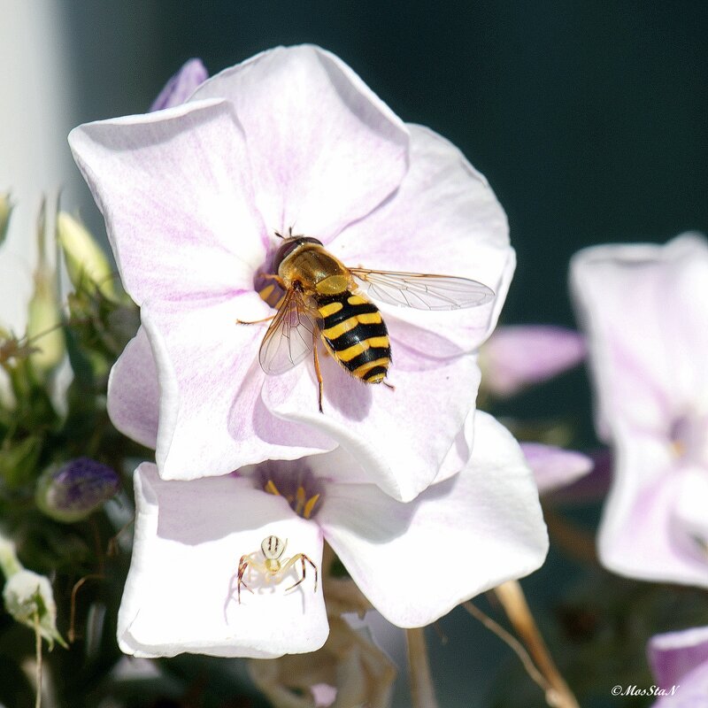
dist the hoverfly at (345, 309) to the green flower bud at (44, 310) in inches? Answer in JSON.
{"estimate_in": 1.1}
Where along the depth axis is the spot at (452, 225), counting from the camera in inches? Answer in JSON.
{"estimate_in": 4.6}
Is distance camera to the spot at (390, 296) smaller than 2 in? Answer in JSON.
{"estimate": false}
How far does the camera sit from the green flower bud at (44, 310) in inches? Answer in JSON.
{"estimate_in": 5.1}
what is distance of the hoverfly to the camera
Measure in inches. Answer in JSON.
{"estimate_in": 4.6}
